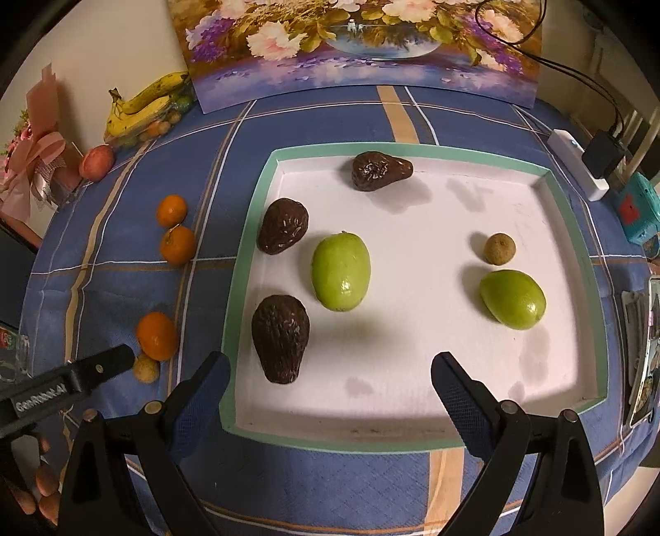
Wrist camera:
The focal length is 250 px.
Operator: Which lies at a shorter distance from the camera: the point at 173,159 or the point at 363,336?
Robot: Looks like the point at 363,336.
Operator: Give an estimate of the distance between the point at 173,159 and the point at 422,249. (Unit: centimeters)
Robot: Around 34.5 centimeters.
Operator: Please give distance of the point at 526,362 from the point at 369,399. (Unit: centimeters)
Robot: Roughly 12.5 centimeters in a straight line.
